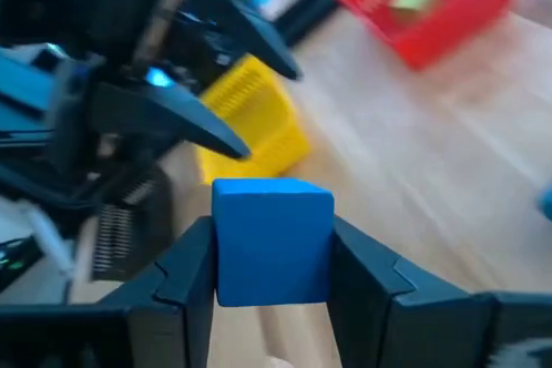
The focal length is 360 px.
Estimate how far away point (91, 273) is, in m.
0.426
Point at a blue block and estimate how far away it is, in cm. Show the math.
Location: (273, 213)
Endpoints: (217, 242), (330, 242)
Size in pixels = 330 - 217 = 113 px
Actual size: about 2.9 cm
Depth = focal length * actual size / size in pixels = 360 * 2.9 / 113 = 9.2 cm
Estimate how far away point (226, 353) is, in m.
0.314
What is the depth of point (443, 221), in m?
0.253
